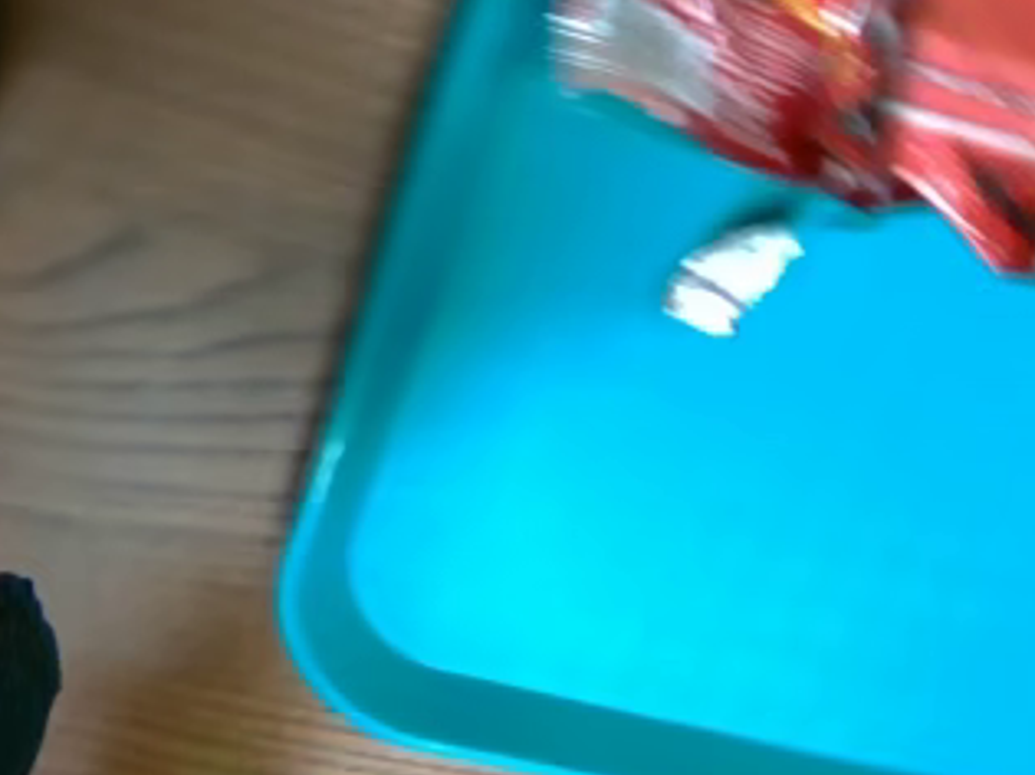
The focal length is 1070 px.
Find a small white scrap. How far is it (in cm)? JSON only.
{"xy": [734, 270], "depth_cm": 23.9}
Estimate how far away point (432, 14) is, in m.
0.22
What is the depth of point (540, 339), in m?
0.24
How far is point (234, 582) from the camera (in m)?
0.26
